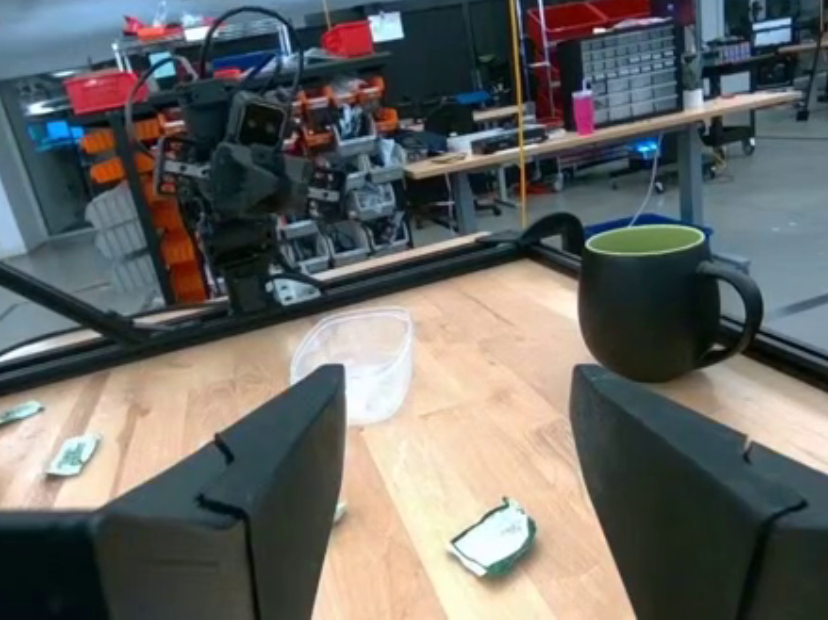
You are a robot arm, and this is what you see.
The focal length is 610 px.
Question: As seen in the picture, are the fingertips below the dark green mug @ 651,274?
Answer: Yes.

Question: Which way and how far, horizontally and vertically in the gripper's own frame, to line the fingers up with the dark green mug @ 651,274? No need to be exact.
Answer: Right 17 cm, down 9 cm.

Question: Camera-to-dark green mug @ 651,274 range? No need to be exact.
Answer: Roughly 42 cm.

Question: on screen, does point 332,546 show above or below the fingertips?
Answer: Below.

